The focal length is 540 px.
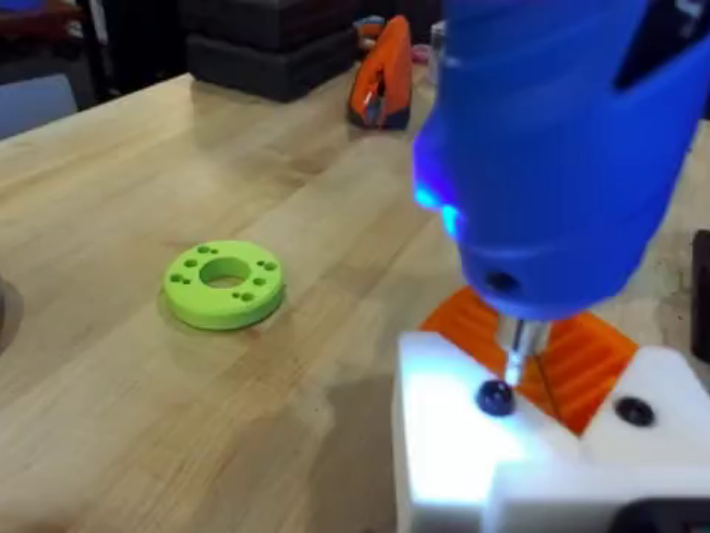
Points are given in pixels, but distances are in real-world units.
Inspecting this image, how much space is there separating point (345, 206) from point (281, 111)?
243mm

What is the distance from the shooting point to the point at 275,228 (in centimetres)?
50.2

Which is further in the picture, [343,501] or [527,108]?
[343,501]

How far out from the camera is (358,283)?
0.448 metres

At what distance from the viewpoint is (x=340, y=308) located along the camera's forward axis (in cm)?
42.1

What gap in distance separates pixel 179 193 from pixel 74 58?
8.730 feet

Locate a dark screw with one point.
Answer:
(493,399)

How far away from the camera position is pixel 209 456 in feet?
1.025

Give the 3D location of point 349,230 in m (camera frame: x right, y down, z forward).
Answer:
(-0.004, -0.034, 0.509)

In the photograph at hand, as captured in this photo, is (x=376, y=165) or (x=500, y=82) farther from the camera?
(x=376, y=165)

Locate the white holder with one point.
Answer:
[453,430]

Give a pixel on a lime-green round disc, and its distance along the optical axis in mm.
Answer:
[225,282], 433 mm

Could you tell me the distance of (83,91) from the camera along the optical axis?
8.184ft

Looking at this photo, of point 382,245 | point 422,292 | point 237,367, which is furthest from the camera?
point 382,245

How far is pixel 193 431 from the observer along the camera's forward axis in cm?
32.5

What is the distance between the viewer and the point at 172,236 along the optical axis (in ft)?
1.574

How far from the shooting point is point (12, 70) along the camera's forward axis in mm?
2398

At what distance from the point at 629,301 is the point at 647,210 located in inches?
14.96

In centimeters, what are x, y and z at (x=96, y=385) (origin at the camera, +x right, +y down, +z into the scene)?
(-16.4, 7.6, 34.8)

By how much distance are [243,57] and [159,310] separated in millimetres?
445
